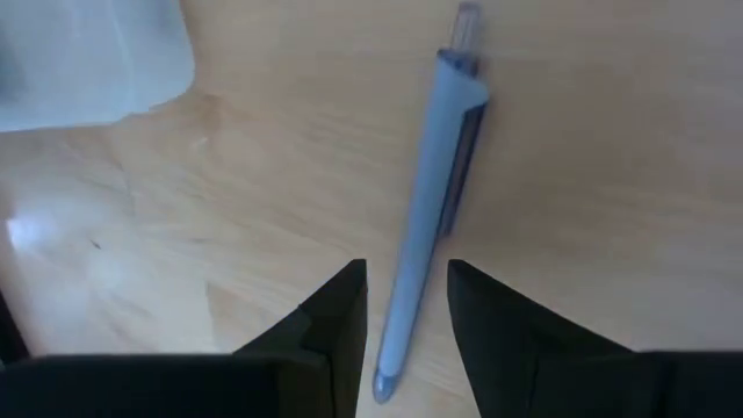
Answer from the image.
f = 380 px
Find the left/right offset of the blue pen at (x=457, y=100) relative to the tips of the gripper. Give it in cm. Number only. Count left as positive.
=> -1.1
